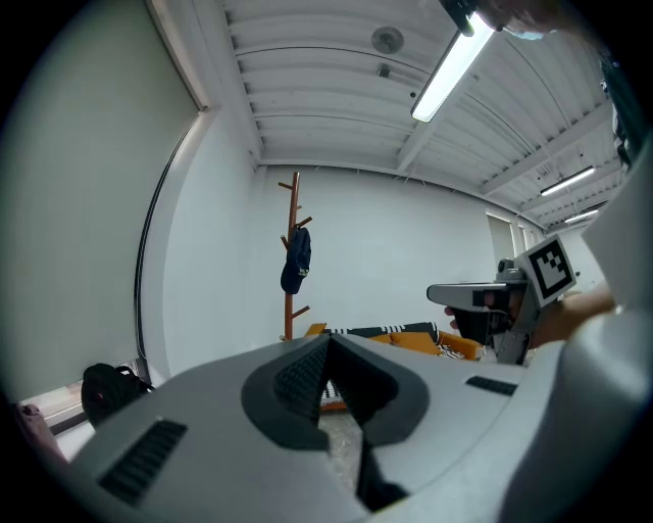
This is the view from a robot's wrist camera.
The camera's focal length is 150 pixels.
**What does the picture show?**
A fisheye view from a gripper shows a white-walled room with a wooden coat stand holding a dark cap, and a hand holding another device with a black-and-white square marker.

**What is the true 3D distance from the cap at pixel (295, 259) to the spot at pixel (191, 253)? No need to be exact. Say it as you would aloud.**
eight hundred forty-eight millimetres

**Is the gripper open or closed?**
Slightly open

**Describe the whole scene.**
The room has white walls and a white ribbed ceiling with long strip lights. A wooden coat stand with a dark cap stands near the corner, with orange and black-and-white patterned furnishings to its right and a black bag at the lower left. The pale gripper fills the foreground, and on the right a hand holds a device with a black-and-white square marker.

